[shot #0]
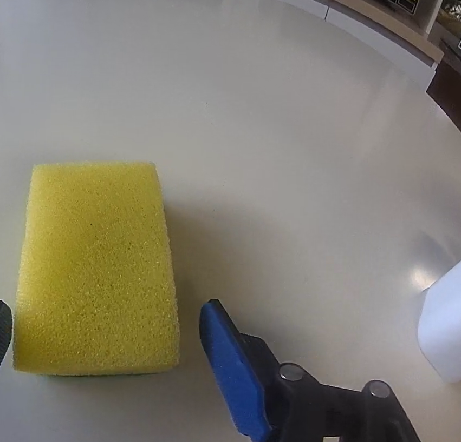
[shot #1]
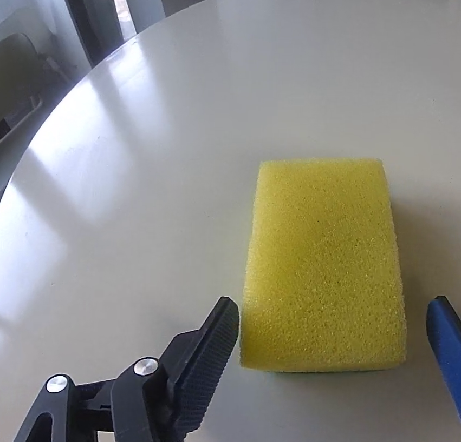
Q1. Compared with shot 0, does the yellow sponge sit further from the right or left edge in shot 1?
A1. Left

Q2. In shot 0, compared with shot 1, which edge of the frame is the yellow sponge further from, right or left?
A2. Right

